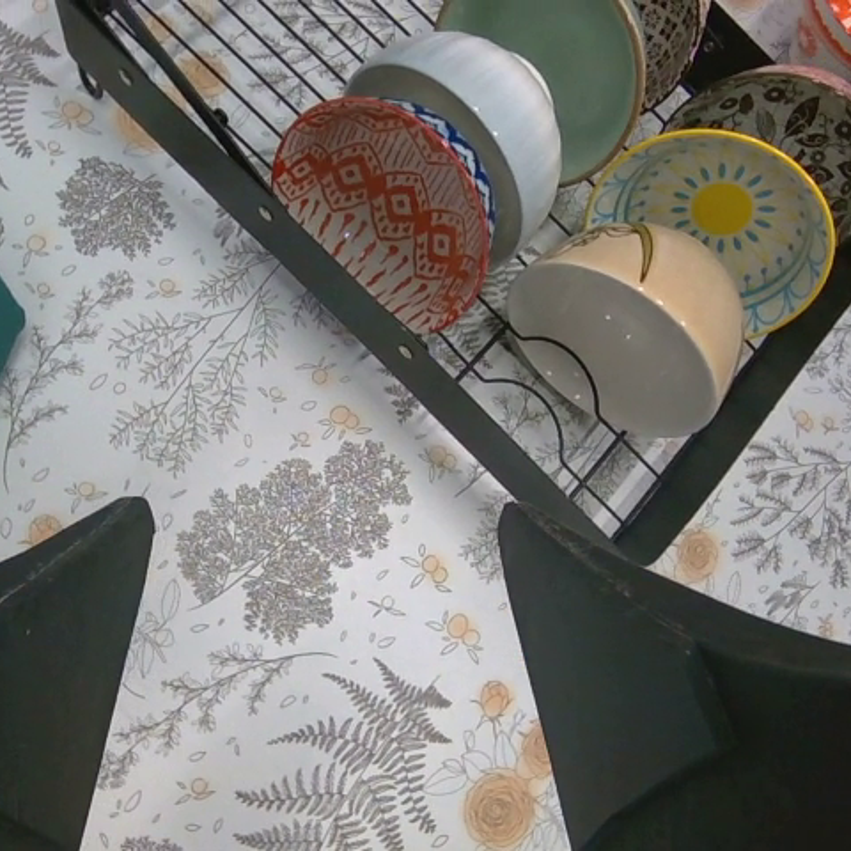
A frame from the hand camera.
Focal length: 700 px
Q1. From the tips of the fingers, how far is it to the yellow-sun bowl at pixel column 718, row 195? Round it.
A1. Approximately 34 cm

Q2. aim check on the red-patterned bowl at pixel column 376, row 202, tolerance 4 cm
Reply YES or NO.
A2. NO

Q3. Which is more near to the fingers, the pale green bowl at pixel column 555, row 52 or the cream bowl at pixel column 635, row 320?
A3. The cream bowl

Q4. Quick check: fingertips to the red-patterned bowl at pixel column 376, row 202, along the approach axis, how far? Round it.
A4. Approximately 21 cm

Q5. Does the TCP fall short of the rack at pixel column 362, row 320 after 10 cm along its heading? Reply YES or NO.
A5. YES

Q6. Would you need to slide right to line up with the rack at pixel column 362, row 320? Reply YES or NO.
A6. YES

